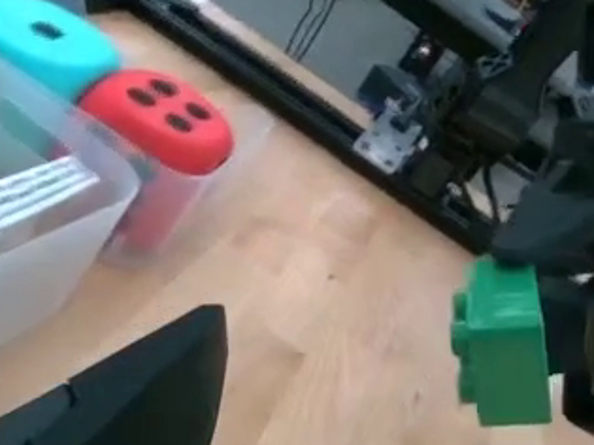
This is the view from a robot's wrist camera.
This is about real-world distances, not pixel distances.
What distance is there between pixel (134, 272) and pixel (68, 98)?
The distance from pixel (134, 272) to pixel (68, 98) is 10.4 cm.
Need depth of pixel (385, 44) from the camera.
Along the camera's viewing axis, pixel (385, 44) is 366.5 cm out.
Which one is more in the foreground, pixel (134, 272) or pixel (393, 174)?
Of the two, pixel (134, 272) and pixel (393, 174), the one nearest the camera is pixel (134, 272).
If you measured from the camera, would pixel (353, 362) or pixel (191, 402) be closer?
When pixel (353, 362) and pixel (191, 402) are compared by distance to the camera, the closer is pixel (191, 402).
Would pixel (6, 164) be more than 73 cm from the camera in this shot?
No
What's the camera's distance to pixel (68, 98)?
The camera is separated from pixel (68, 98) by 34.2 cm.
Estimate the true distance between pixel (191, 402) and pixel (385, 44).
The distance of pixel (191, 402) from pixel (385, 44) is about 378.3 cm.
